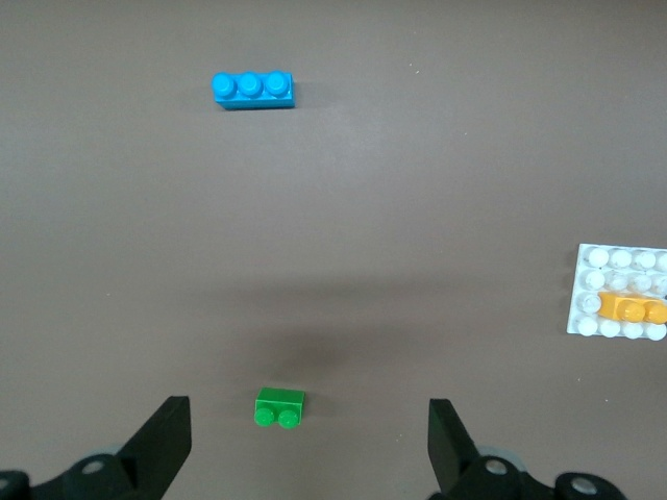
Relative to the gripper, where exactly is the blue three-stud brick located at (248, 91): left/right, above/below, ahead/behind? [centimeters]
9.4cm left, 22.7cm up, 33.2cm forward

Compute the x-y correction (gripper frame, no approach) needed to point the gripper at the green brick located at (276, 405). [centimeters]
7.1cm left, 17.3cm down

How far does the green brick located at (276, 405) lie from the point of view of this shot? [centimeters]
~54.0cm

